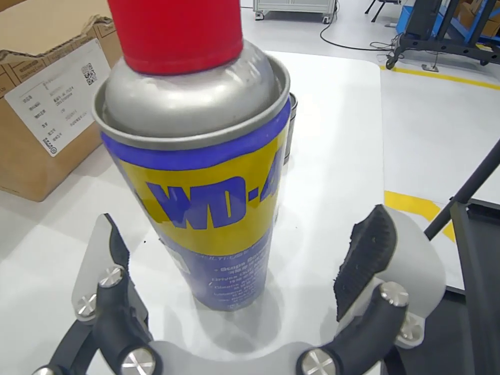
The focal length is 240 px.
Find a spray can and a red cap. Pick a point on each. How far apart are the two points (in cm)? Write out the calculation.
Spray can: at (193, 108), depth ~ 5.9 cm
Red cap: at (173, 2), depth ~ 4.9 cm
Offset in the image plane ~ 2.0 cm
Depth offset = 5.9 - 4.9 = 1.0 cm
Distance = sqrt(offset in the image plane**2 + depth offset**2) = sqrt(2.0**2 + 1.0**2) = 2.2 cm
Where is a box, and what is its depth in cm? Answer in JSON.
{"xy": [13, 82], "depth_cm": 20.2}
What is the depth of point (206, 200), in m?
0.07
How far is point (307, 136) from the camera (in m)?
0.30
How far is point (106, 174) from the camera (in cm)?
28.1
